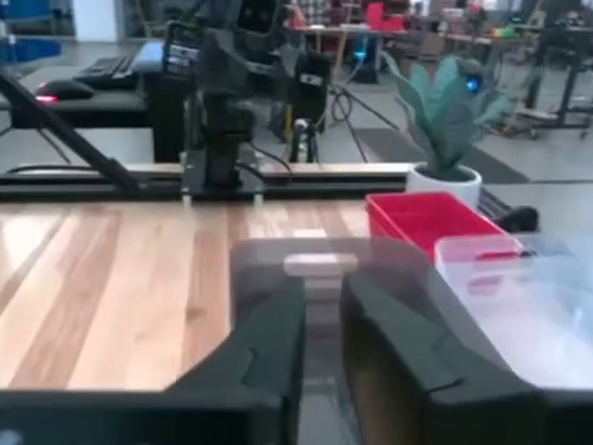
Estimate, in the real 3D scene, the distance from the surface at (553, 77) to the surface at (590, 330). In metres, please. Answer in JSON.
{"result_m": 4.71}
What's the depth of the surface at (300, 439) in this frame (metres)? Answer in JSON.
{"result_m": 0.34}
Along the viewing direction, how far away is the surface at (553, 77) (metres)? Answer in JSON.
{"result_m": 4.39}
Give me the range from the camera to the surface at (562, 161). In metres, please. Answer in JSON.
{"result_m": 3.73}
